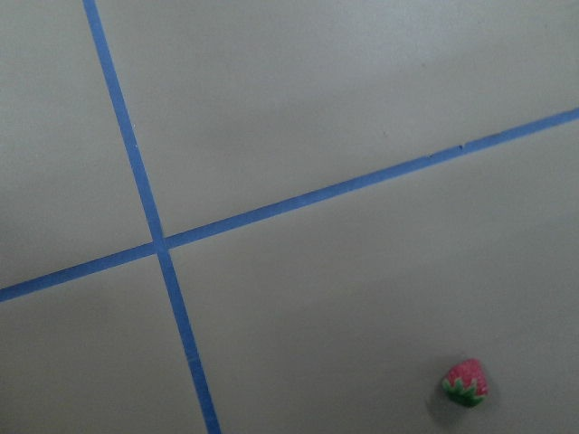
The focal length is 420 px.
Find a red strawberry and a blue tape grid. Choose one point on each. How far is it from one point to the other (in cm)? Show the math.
Red strawberry: at (465, 388), depth ~ 31.1 cm
Blue tape grid: at (159, 248), depth ~ 33.7 cm
Difference in the image plane ~ 25.5 cm
Depth difference = 33.7 - 31.1 = 2.6 cm
Total distance = sqrt(difference in the image plane**2 + depth difference**2) = sqrt(25.5**2 + 2.6**2) = 25.6 cm
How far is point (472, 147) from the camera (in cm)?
36.3
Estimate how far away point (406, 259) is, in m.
0.348
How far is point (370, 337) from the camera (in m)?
0.339
